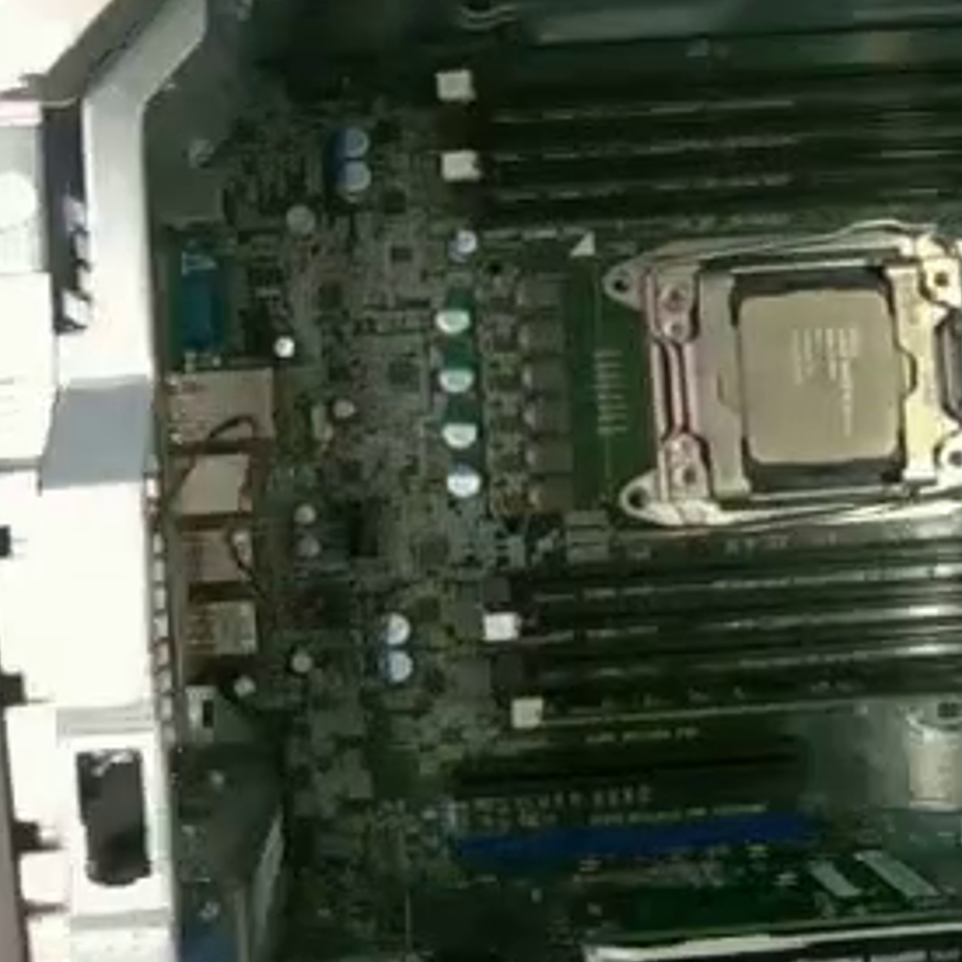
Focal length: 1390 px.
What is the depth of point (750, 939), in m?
0.285
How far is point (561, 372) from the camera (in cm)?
35.3
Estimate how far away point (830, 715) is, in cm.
35.6
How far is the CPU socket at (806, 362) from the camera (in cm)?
35.7
